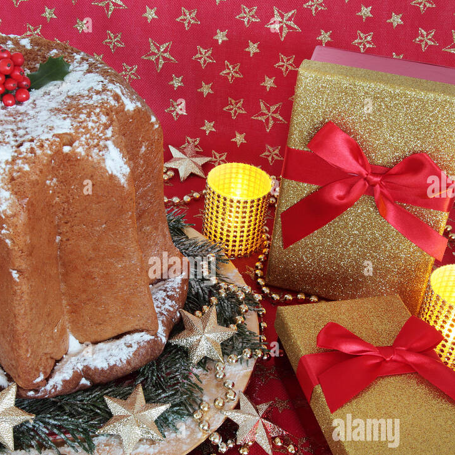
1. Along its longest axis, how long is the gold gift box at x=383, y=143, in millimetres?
Looks like 164 millimetres.
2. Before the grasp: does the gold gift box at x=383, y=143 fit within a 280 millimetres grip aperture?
Yes
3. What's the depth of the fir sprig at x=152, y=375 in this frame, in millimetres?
I'd say 654 millimetres.
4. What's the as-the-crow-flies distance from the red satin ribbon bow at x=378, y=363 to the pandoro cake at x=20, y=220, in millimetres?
Just about 244 millimetres.
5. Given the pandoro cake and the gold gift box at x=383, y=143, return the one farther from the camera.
The gold gift box, by depth.
